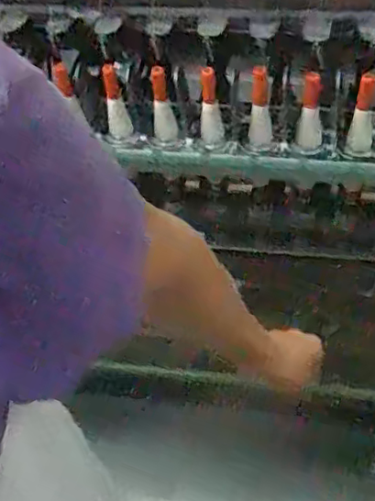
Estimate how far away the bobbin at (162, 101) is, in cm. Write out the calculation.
Endpoints: (161, 66), (167, 143)
Real span ≈ 10.5 cm
Span in the image = √((167 − 161)² + (143 − 66)²) = 77 px
Focal length ≈ 610 px
Distance from the camera = focal length × real span ÷ span in the image = 610 × 10.5 ÷ 77 = 83.2 cm
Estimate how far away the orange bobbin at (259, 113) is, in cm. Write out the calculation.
Endpoints: (256, 65), (262, 150)
Real span ≈ 11.3 cm
Span in the image = √((262 − 256)² + (150 − 65)²) = 85 px
Distance from the camera = focal length × real span ÷ span in the image = 610 × 11.3 ÷ 85 = 81.1 cm
